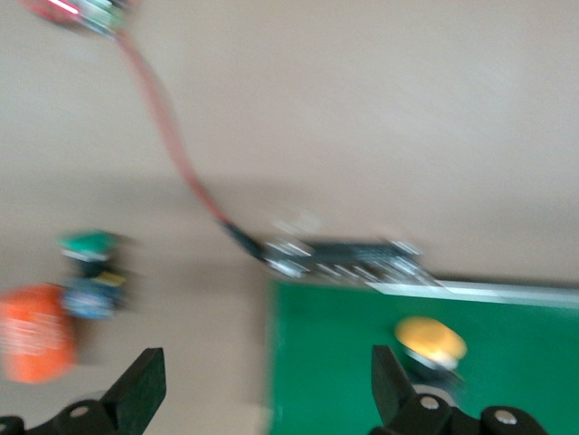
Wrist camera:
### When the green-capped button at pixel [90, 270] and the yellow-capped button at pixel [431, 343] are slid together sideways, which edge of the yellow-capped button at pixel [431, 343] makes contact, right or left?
left

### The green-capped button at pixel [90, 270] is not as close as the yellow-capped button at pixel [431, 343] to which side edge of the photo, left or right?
right

